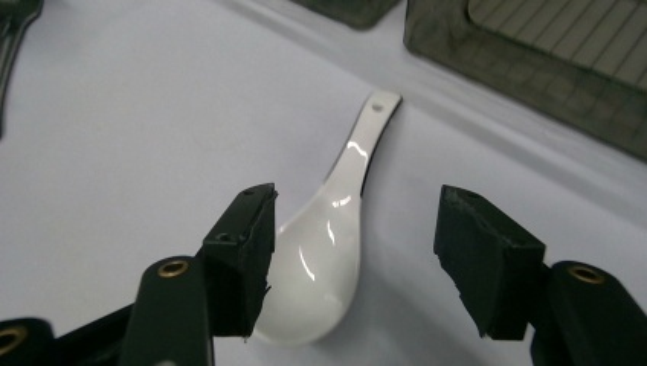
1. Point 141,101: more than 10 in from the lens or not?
No.
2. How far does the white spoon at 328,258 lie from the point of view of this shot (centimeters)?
~13.3 cm.
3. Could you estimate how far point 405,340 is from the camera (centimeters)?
~12.5 cm.
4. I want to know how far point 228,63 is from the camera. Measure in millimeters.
~214 mm.
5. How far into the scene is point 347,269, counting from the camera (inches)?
~5.1 in.
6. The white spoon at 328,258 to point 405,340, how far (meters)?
~0.042 m.
